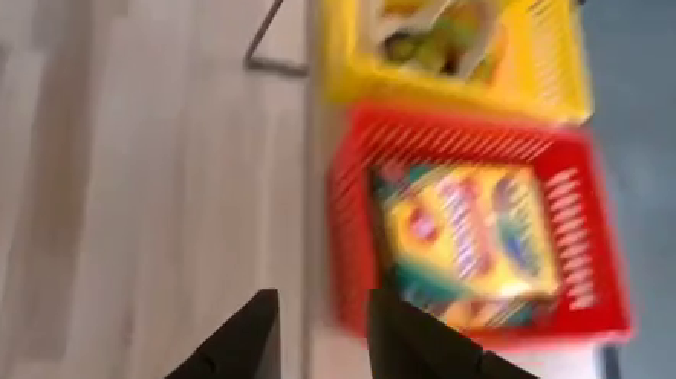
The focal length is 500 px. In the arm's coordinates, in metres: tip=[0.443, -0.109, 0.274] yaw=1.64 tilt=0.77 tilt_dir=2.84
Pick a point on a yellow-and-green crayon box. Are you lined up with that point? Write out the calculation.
Yellow-and-green crayon box: at (470, 237)
Spot straight below the gripper: (172, 374)
Gap right in the picture ~ 0.115 m
Gap up in the picture ~ 0.058 m
Picture right, in the arm's axes = (cos(yaw), sin(yaw)) = (cos(1.64), sin(1.64)) = (-0.069, 0.998)
Picture up, in the arm's axes = (-sin(yaw), cos(yaw)) = (-0.998, -0.069)
Move = gap right * picture right + gap up * picture up = 0.115 * (-0.069, 0.998) + 0.058 * (-0.998, -0.069) = (-0.066, 0.111) m
New position = tip + move = (0.443, -0.109) + (-0.066, 0.111) = (0.377, 0.002) m
Length of the move = sqrt((-0.066)**2 + 0.111**2) = 0.129 m
Lined up (within 0.02 m)? 0.129 >= 0.02, so no
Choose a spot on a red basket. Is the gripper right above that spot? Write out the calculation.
Red basket: at (581, 222)
Spot straight below the gripper: (172, 374)
Gap right in the picture ~ 0.188 m
Gap up in the picture ~ 0.074 m
Picture right, in the arm's axes = (cos(yaw), sin(yaw)) = (cos(1.64), sin(1.64)) = (-0.069, 0.998)
Picture up, in the arm's axes = (-sin(yaw), cos(yaw)) = (-0.998, -0.069)
Move = gap right * picture right + gap up * picture up = 0.188 * (-0.069, 0.998) + 0.074 * (-0.998, -0.069) = (-0.087, 0.183) m
New position = tip + move = (0.443, -0.109) + (-0.087, 0.183) = (0.356, 0.074) m
Length of the move = sqrt((-0.087)**2 + 0.183**2) = 0.203 m
Lined up (within 0.02 m)? 0.203 >= 0.02, so no
